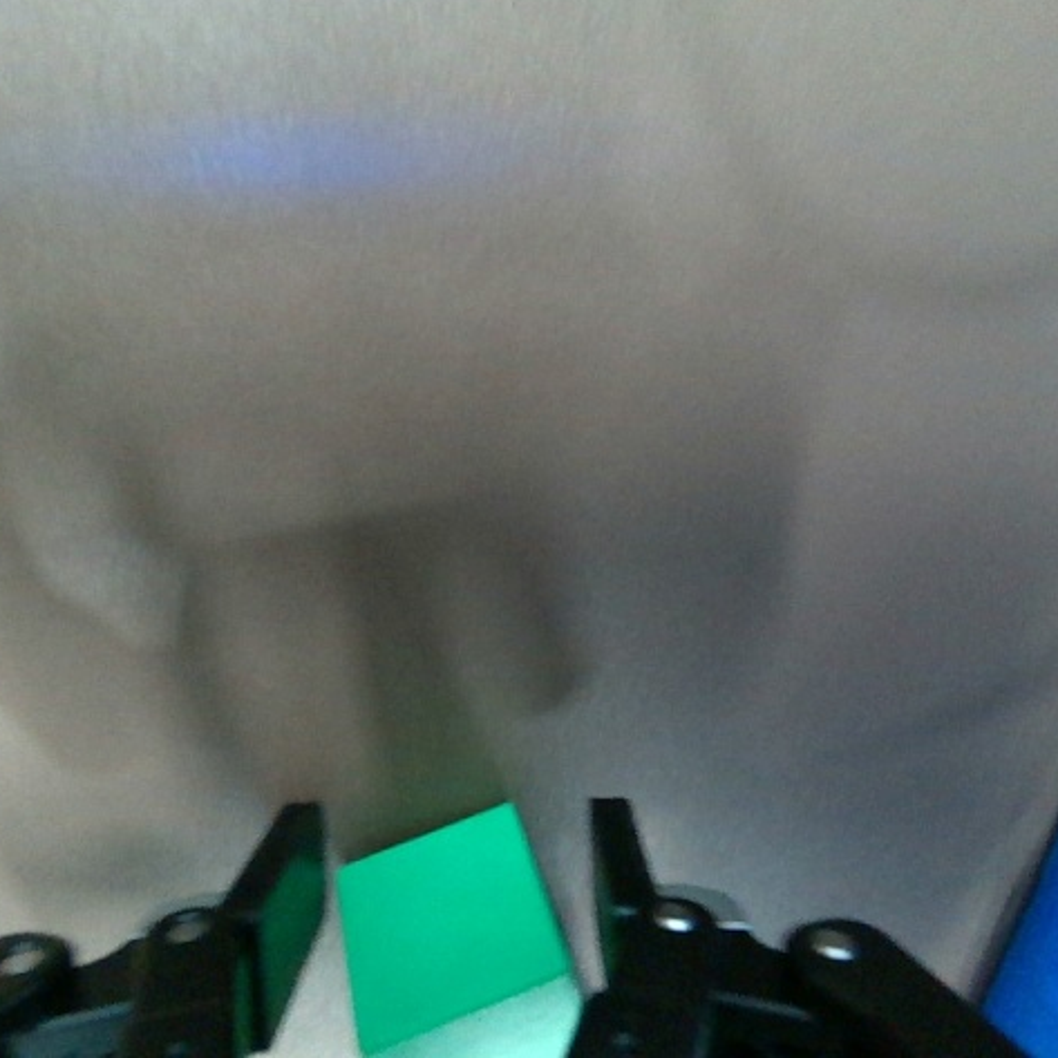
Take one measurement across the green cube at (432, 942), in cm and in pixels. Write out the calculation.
Physical size ≈ 3.6 cm
Edge pixels: (348, 954), (556, 926)
Size in pixels = √((556 − 348)² + (954 − 926)²) = 210 px
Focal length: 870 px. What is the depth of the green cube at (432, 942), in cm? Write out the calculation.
Depth = focal length × physical size / size in pixels = 870 × 3.6 / 210 = 14.9 cm
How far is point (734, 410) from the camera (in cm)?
14.3
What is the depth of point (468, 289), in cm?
12.5
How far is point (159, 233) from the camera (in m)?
0.114
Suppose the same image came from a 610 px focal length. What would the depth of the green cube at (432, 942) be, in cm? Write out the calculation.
Depth = focal length × physical size / size in pixels = 610 × 3.6 / 210 = 10.5 cm
